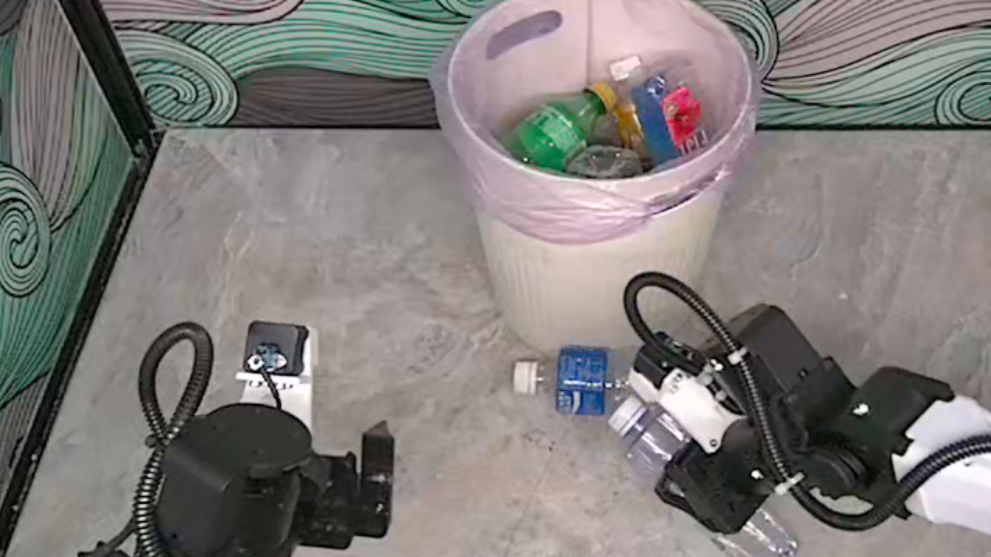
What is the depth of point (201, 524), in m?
0.495
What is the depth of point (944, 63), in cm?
121.1
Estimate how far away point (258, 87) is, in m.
1.220
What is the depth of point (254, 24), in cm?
115.5
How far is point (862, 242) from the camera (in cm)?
113.2
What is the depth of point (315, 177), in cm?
119.0
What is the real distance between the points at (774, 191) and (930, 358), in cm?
26.1
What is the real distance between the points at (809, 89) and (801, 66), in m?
0.037
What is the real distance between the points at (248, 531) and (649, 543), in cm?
47.5
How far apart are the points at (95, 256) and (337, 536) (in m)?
0.695
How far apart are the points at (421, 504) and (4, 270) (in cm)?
47.5
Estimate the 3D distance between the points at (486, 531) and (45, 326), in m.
0.532
